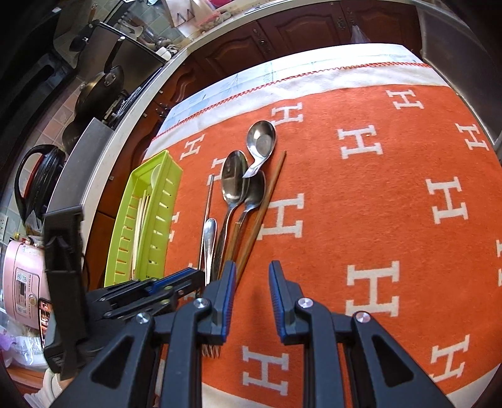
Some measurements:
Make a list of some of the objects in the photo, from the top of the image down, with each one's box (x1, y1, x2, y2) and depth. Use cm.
- metal spoon: [243, 121, 276, 178], 22.6 cm
- metal spoon: [211, 150, 249, 281], 20.8 cm
- wooden chopstick: [236, 150, 286, 285], 18.1 cm
- green plastic basket: [104, 151, 182, 287], 22.8 cm
- metal spoon: [225, 170, 266, 260], 19.8 cm
- metal spoon: [203, 218, 217, 286], 21.5 cm

